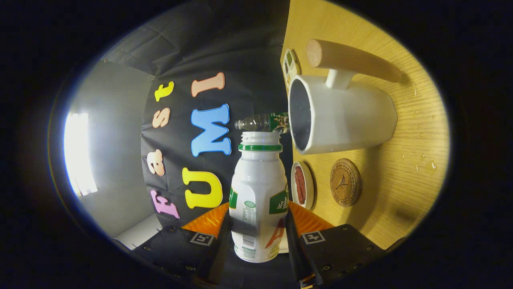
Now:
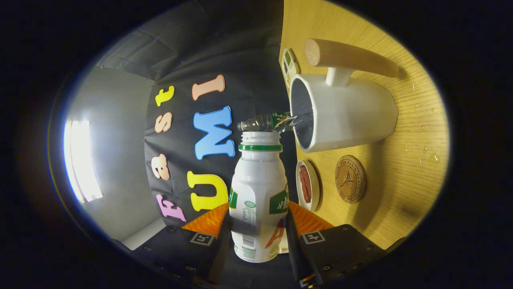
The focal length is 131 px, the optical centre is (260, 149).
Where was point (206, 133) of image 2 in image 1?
[203, 130]
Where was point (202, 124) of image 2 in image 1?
[199, 121]
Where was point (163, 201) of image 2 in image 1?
[157, 197]
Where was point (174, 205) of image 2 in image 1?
[168, 202]
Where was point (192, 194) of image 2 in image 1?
[186, 191]
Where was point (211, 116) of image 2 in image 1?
[209, 113]
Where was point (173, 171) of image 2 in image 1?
[169, 167]
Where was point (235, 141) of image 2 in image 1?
[232, 140]
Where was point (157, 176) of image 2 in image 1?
[152, 172]
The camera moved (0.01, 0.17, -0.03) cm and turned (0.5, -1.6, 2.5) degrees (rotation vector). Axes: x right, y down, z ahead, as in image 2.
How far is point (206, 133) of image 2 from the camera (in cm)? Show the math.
In image 1: (203, 130)
Lens distortion: small
Without the rotation = (203, 130) rotated by (-0.5, 1.6, -2.5) degrees = (207, 134)
Shift in x = 207 - 206 = 1 px, too small to triangulate
Depth by eye ≈ 84.6 cm
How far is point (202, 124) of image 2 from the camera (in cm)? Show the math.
In image 1: (199, 121)
Lens distortion: too large to triangulate
Depth by eye ≈ 85.1 cm
